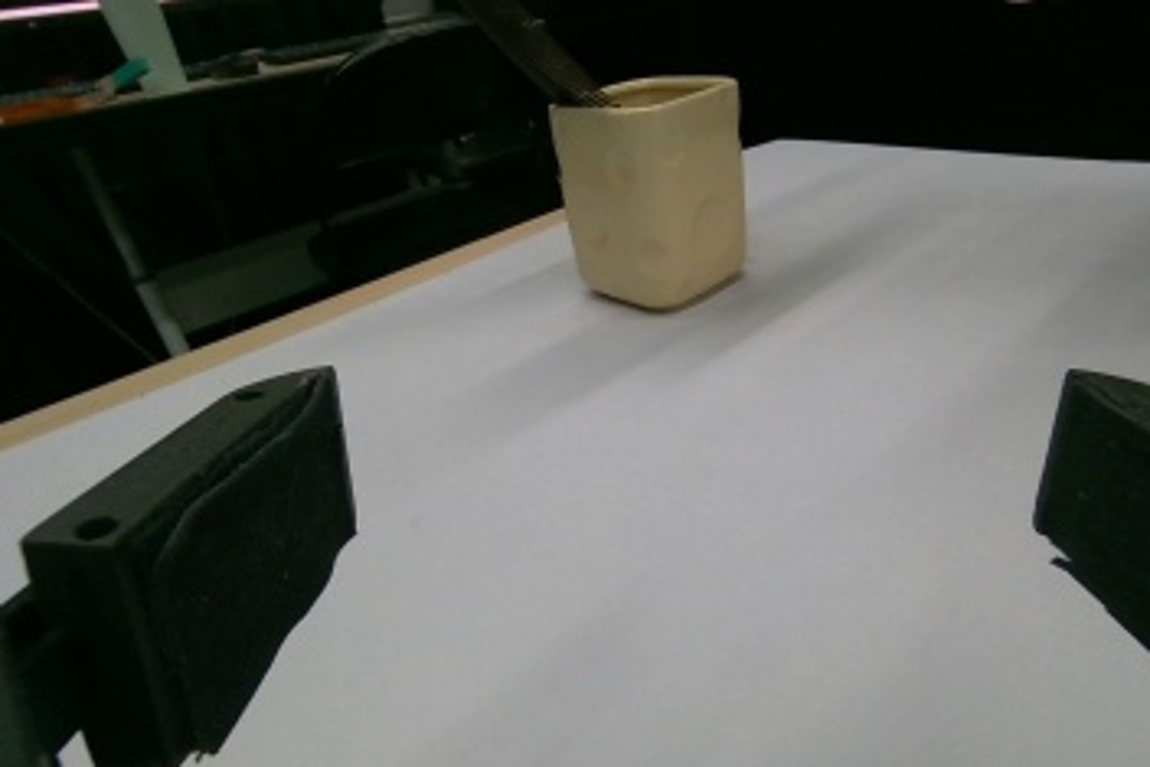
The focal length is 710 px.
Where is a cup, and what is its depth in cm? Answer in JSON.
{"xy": [651, 148], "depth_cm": 34.6}
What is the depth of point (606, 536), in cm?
24.8
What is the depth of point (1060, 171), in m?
0.540
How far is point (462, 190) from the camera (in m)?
1.501
